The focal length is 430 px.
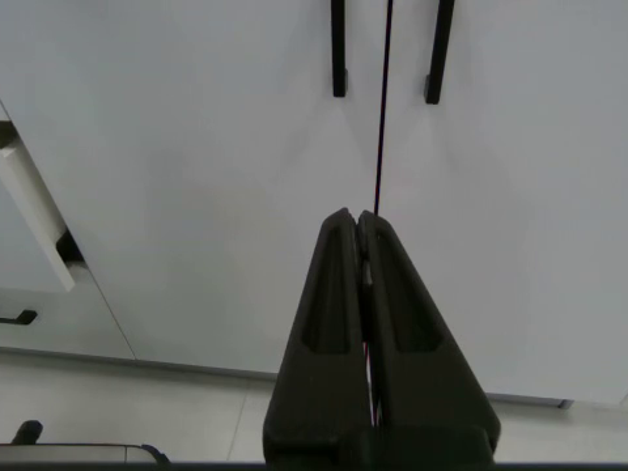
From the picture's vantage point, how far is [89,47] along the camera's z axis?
15.40 inches

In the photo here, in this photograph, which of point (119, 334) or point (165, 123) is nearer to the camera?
point (165, 123)

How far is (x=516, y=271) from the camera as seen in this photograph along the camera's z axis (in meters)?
0.511

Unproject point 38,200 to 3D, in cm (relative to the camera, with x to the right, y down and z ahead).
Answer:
(-33.7, -4.2, 52.7)

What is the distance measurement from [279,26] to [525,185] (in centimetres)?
28.8

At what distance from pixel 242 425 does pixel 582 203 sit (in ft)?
2.000

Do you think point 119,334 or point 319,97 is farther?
point 119,334

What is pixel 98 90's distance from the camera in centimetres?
41.8

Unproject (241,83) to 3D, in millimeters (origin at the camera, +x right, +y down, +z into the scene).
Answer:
(-68, -141, 397)

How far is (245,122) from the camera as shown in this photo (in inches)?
16.65

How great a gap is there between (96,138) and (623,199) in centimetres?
55.8

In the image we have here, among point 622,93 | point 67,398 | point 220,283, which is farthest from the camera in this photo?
point 67,398

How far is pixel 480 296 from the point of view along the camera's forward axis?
54.6 centimetres

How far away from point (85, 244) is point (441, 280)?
1.515ft

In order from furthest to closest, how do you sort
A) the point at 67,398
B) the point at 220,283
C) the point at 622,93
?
the point at 67,398, the point at 220,283, the point at 622,93

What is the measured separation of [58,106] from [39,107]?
0.068ft

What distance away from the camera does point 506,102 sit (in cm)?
38.2

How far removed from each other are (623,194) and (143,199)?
524 millimetres

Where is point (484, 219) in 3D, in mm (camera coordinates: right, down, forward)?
(189, -18, 467)

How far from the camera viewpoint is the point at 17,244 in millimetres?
530

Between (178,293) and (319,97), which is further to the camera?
(178,293)

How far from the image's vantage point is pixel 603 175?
41.8 cm

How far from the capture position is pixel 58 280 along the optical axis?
565 mm
